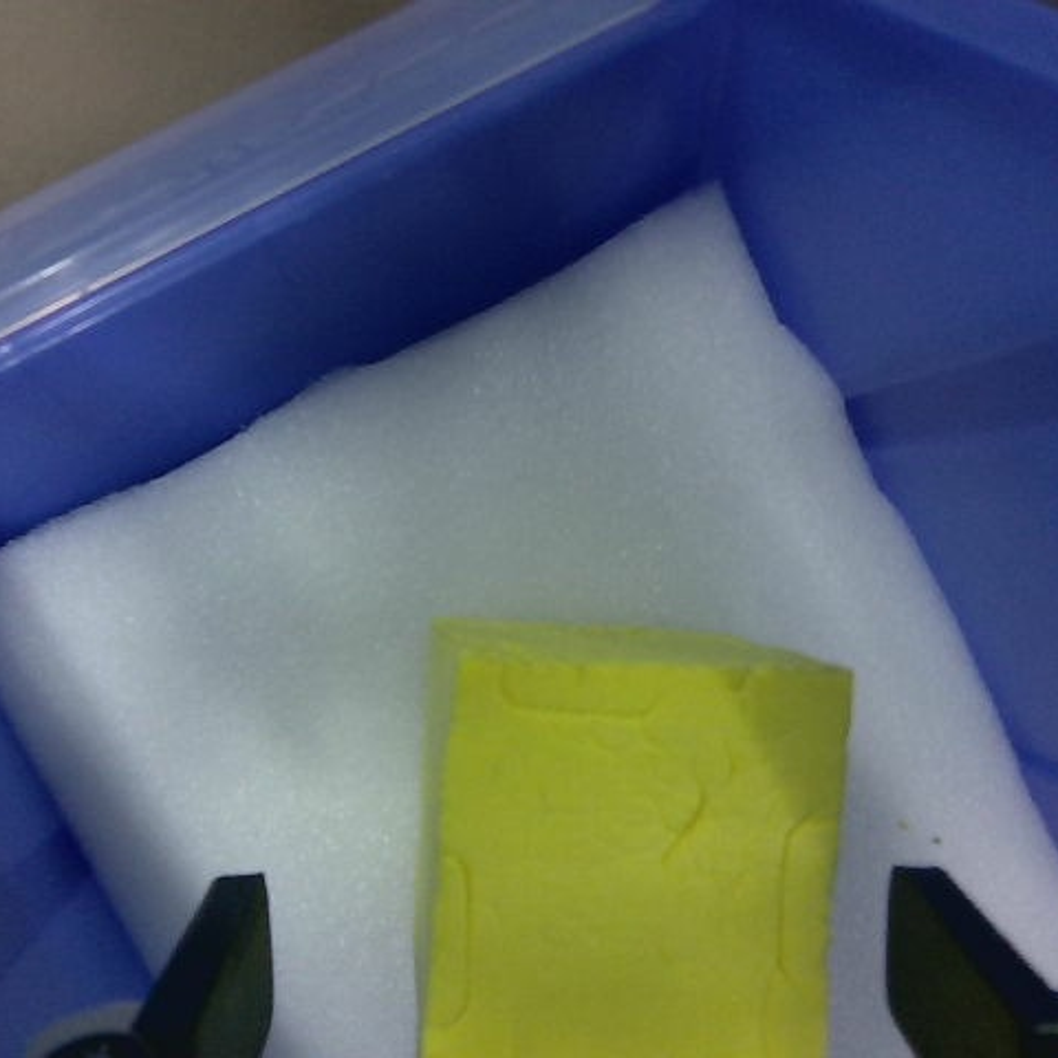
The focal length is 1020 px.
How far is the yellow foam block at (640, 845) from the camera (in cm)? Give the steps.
Actual span ≈ 5.5 cm
Opposite edges: (436, 839), (833, 851)
Span in the image = √((833 - 436)² + (851 - 839)²) = 397 px
Depth = focal length · actual span / span in the image = 1020 · 5.5 / 397 = 14.1 cm
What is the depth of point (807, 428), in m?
0.204
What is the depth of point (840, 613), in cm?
20.5
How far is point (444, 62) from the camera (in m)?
0.170
